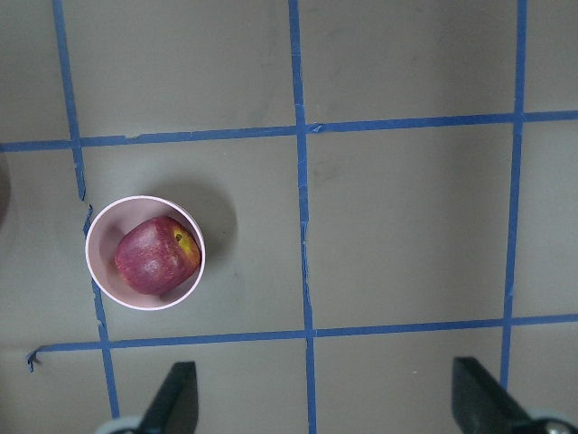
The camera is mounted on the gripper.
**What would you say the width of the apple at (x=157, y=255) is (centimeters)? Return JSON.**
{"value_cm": 8.2}

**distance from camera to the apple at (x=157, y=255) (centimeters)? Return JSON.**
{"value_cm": 42.0}

